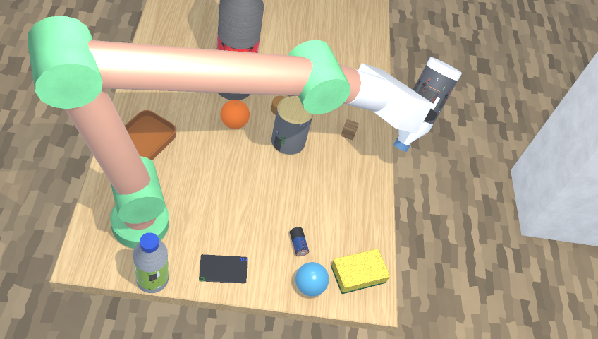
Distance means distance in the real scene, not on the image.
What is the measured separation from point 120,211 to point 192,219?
186mm

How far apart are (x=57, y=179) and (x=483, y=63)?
1800mm

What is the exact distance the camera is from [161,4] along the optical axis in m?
1.520

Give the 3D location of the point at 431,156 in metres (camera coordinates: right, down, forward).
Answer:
(0.499, -0.049, 2.319)

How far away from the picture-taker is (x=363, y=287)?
1142mm

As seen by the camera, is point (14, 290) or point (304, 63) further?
point (14, 290)

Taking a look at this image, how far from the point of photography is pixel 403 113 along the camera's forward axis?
1.030 m

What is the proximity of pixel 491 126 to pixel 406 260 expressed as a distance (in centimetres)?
76.0

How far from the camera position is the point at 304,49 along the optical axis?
0.957 metres

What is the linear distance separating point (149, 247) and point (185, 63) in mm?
316

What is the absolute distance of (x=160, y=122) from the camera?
1.299 m

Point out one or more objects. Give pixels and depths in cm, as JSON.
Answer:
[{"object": "bottle", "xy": [151, 263], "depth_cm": 99.9}, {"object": "battery", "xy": [299, 241], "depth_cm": 115.5}]

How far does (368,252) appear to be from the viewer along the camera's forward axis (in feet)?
3.804

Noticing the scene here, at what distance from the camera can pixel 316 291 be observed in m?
1.084

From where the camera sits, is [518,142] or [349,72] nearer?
[349,72]

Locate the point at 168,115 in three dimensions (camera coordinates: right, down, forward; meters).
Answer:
(-0.279, -0.116, 1.318)

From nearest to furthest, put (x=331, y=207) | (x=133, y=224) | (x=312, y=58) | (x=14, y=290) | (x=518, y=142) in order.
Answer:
(x=312, y=58)
(x=133, y=224)
(x=331, y=207)
(x=14, y=290)
(x=518, y=142)

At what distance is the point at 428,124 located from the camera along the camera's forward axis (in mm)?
1145
